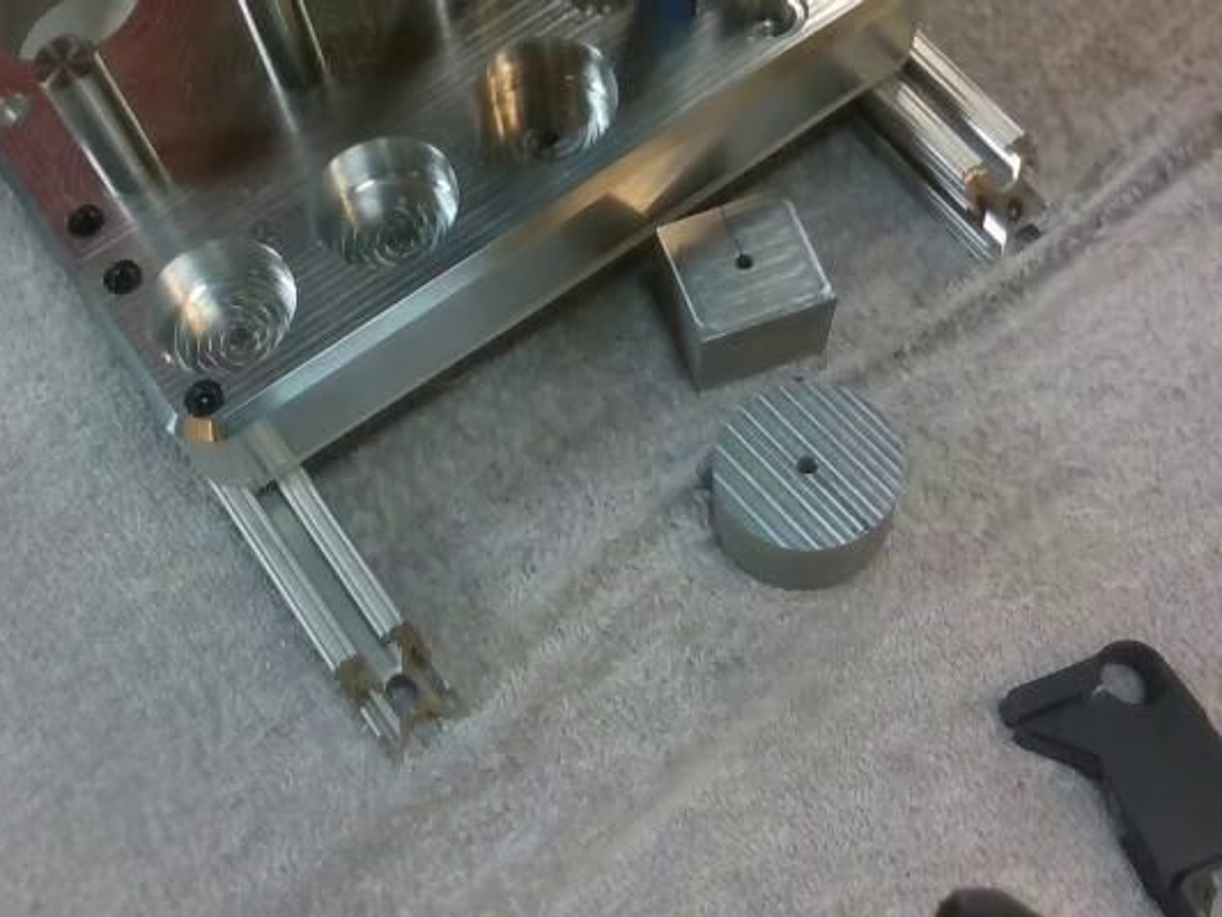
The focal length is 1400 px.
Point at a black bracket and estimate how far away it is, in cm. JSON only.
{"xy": [1117, 718], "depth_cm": 35.4}
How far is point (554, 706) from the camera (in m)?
0.382
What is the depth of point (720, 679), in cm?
38.0
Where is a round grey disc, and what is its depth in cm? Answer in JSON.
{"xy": [805, 460], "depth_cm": 37.1}
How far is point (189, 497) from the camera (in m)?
0.417
